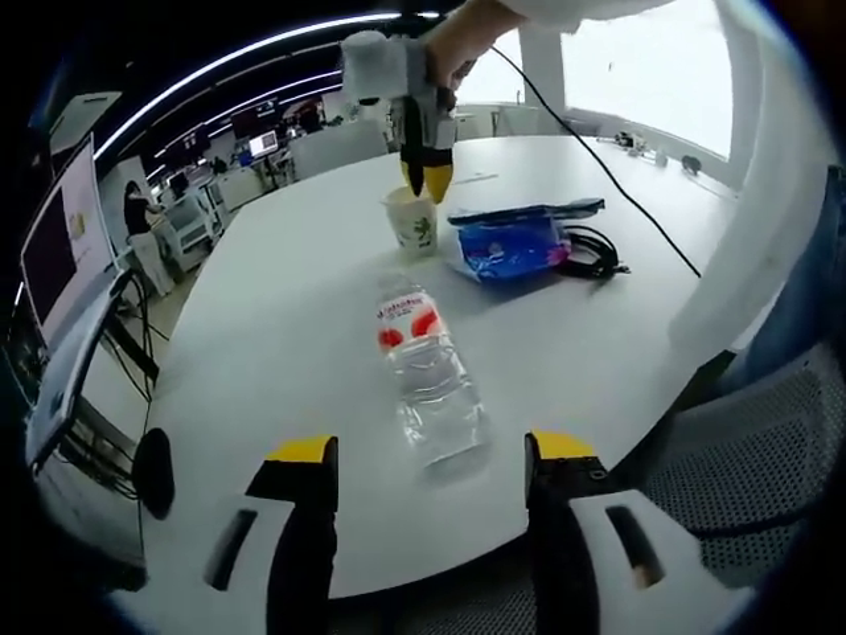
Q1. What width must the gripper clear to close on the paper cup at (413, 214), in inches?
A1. 2.2

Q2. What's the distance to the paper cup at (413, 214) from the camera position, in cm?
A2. 31.2

